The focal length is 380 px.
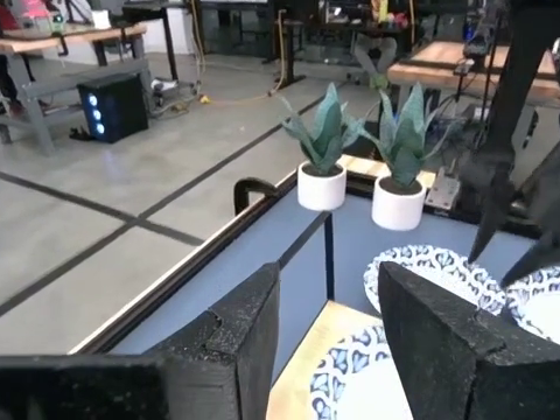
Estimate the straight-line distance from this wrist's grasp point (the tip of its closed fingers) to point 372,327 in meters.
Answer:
0.382

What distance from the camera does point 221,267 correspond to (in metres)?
0.637

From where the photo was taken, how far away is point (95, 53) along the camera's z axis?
11.412 feet

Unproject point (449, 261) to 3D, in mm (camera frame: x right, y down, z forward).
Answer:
(269, 82, 586)

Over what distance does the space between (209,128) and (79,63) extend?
128.2cm

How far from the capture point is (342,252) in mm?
666

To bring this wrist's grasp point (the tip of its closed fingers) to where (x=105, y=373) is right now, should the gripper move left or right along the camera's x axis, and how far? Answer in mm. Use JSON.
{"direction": "left", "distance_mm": 30}

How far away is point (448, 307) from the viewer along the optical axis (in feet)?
0.243

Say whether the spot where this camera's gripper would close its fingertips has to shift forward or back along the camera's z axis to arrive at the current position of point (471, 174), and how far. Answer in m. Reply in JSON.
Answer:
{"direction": "forward", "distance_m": 0.256}

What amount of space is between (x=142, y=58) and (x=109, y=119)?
0.729 m

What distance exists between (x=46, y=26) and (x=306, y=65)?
2838mm

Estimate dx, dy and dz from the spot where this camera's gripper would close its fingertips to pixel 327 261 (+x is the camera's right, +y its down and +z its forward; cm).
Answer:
(4.6, 4.6, 36.7)

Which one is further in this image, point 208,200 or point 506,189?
point 208,200

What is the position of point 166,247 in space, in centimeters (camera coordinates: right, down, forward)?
(-61.7, 20.7, 207.9)

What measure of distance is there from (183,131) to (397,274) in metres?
3.687

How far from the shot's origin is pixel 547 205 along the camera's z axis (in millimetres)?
316

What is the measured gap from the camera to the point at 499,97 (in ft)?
1.832

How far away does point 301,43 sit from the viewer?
4.388m

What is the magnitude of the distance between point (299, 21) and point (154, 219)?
8.296 ft

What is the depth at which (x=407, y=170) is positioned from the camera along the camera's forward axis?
2.221 ft

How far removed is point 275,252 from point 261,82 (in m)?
4.679

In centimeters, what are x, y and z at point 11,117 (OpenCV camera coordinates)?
(-218.9, -75.5, 313.4)

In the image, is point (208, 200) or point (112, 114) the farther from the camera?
point (112, 114)

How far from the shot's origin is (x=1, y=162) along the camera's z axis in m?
2.975

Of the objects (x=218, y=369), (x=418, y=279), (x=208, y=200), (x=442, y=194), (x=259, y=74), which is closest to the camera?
(x=218, y=369)

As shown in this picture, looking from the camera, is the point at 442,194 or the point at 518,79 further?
the point at 442,194

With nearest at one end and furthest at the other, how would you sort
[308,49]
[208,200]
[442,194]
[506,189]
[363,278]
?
[506,189] < [363,278] < [442,194] < [208,200] < [308,49]
